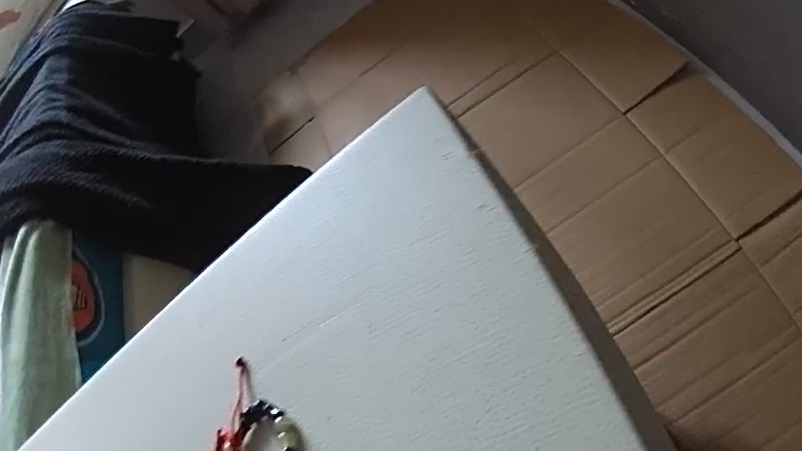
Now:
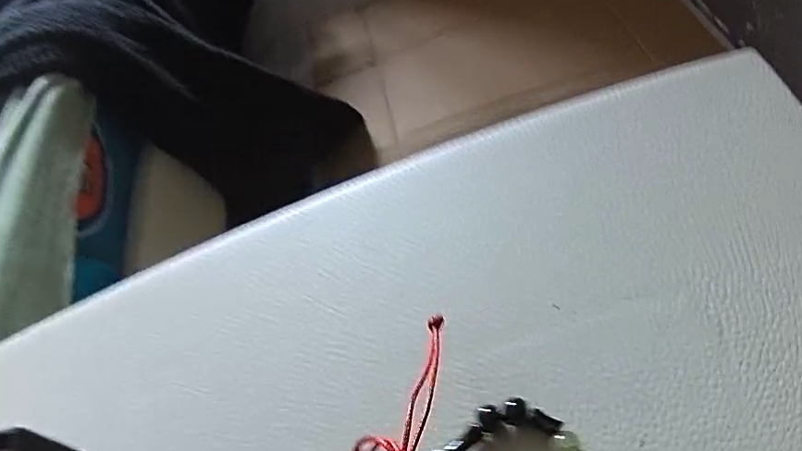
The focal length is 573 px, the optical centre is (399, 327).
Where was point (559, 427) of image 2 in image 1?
[278, 412]
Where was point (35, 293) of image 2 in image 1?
[53, 397]
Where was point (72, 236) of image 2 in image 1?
[74, 346]
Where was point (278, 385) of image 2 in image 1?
[163, 425]
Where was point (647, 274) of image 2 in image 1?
[330, 303]
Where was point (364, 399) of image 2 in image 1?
[200, 423]
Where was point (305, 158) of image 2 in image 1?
hidden
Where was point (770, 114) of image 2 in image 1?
[423, 141]
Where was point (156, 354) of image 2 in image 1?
[107, 422]
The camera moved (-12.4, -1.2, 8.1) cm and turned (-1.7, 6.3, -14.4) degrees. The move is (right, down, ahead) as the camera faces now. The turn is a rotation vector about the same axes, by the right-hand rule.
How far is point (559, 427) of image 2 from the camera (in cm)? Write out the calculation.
In image 1: (278, 412)
Lens distortion: small
With the camera's turn undone = (278, 412) rotated by (1.7, -6.3, 14.4) degrees = (196, 356)
Shift in x = 196 - 559 = -363 px
Pixels from centre = 196 - 399 = -203 px
Depth = (focal length * move right - pixels from centre * move ahead) / shift = (573 * (-12.4) - (-203) * 8.1) / (-363) = (-7105.2 - (-1644.3)) / (-363) = -5460.9 / (-363) = 15.0 cm
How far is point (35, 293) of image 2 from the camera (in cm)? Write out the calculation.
In image 1: (53, 397)
Lens distortion: too large to triangulate
Estimated depth ~ 36.6 cm
